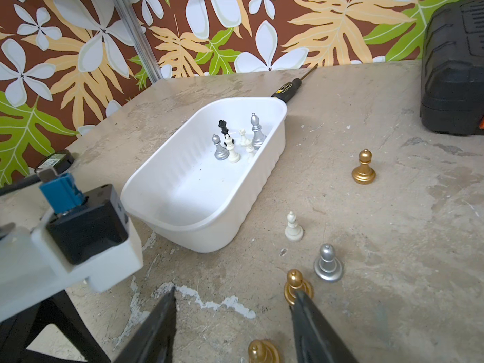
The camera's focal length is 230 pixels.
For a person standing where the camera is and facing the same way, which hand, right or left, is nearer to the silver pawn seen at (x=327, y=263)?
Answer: Right
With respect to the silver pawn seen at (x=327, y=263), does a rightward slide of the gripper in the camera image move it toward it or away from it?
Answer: Toward it
